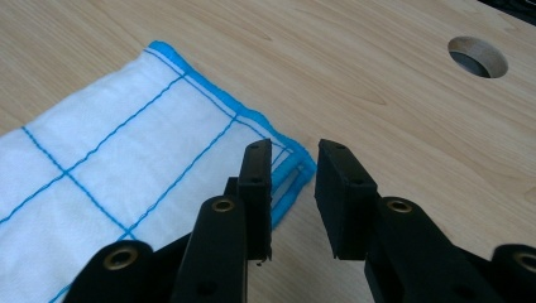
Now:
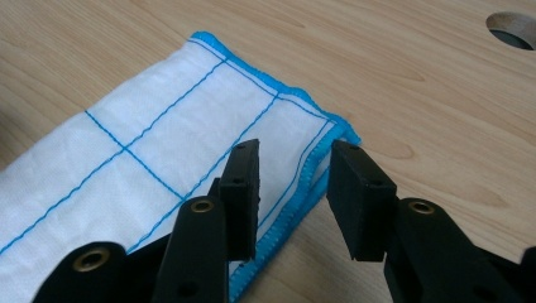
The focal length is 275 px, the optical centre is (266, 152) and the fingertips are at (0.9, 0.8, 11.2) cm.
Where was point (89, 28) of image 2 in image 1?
[34, 26]
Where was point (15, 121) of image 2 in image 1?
out of view
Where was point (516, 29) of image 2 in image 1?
[475, 53]
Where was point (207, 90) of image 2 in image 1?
[162, 109]
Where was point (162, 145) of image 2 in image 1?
[108, 170]
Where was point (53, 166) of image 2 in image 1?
out of view
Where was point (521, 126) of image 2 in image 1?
[470, 156]
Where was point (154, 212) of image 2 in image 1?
[94, 246]
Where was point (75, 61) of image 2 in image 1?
[15, 65]
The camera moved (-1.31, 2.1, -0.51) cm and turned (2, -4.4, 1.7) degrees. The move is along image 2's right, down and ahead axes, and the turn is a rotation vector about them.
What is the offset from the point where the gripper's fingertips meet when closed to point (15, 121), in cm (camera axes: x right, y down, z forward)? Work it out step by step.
Match in image 1: out of view, so can't triangulate
Depth ≈ 16.6 cm
Right of the camera ≈ -15.3 cm
Down from the camera ≈ -1.9 cm
From the fingertips = (right, down, depth) − fingertips = (-15.3, -1.9, 16.6) − (0.9, 0.8, 11.2) = (-16.2, -2.7, 5.4) cm
If I closed now, would that point be between the fingertips? no
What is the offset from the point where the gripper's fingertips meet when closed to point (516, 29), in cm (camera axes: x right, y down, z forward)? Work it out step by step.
Match in image 1: (475, 53)
Lens distortion: small
Without the rotation = (475, 53) rotated by (-2, 4.4, -1.7) degrees = (504, 51)
Parallax in y = 51 − 29 = 22 px
Pixels from centre = 51 − 152 = -101 px
Depth = (focal length × move down − pixels from centre × move ahead) ÷ parallax = (275 × 2.1 − (-101) × (-0.51)) ÷ 22 = (577.5 − 51.51) ÷ 22 = 525.99 ÷ 22 = 23.9 cm
Right of the camera = (x − centre x) × depth ÷ focal length = (516 − 266) × 23.9 ÷ 275 = 21.7 cm
Down from the camera = (y − centre y) × depth ÷ focal length = (29 − 152) × 23.9 ÷ 275 = -10.7 cm
From the fingertips = (right, down, depth) − fingertips = (21.7, -10.7, 23.9) − (0.9, 0.8, 11.2) = (20.8, -11.5, 12.7) cm
If I closed now, would that point be between the fingertips? no
